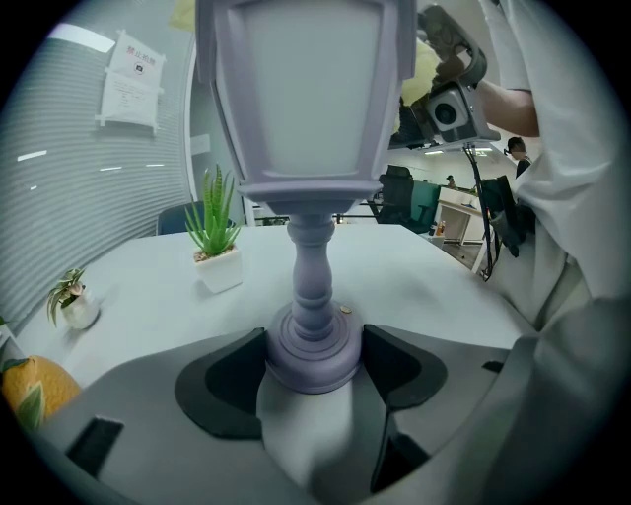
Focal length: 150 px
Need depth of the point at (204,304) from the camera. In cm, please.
Depth: 13.8 cm.
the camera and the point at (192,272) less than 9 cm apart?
no
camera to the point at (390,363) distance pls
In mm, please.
It's roughly 58 mm from the lens.
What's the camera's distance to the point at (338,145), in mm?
Roughly 39 mm.
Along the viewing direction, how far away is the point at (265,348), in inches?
3.7 in from the camera.
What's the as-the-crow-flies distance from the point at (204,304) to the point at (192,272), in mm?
Somewhere around 88 mm.
